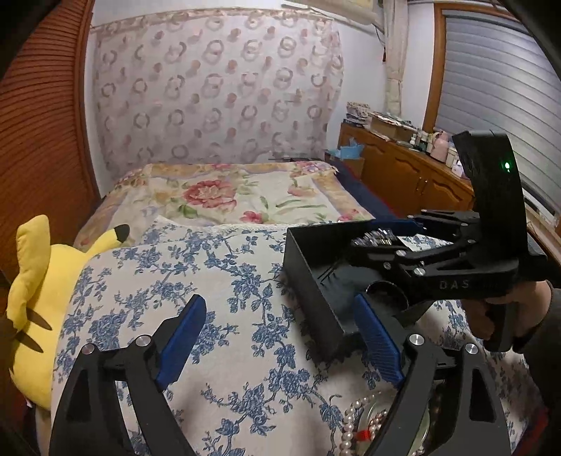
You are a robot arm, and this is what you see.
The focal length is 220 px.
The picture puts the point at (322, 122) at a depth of 1.88 meters.
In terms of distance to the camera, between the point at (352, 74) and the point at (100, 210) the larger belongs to the point at (352, 74).
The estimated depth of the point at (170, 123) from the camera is 1.49 meters.
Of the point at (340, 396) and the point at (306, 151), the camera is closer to the point at (340, 396).
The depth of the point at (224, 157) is 1.87 meters.
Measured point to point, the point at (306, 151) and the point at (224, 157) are 0.81 meters apart.
